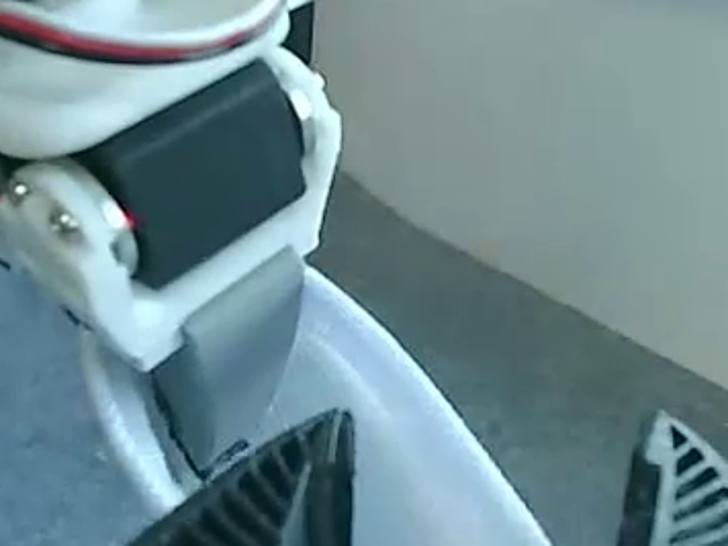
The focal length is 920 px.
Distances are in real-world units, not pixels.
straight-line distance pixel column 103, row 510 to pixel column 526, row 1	396mm
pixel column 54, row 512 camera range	380mm
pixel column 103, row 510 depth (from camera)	382mm
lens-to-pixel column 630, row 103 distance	541mm
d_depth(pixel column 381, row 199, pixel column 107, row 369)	587mm
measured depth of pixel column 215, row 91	138mm
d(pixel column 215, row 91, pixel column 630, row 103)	448mm
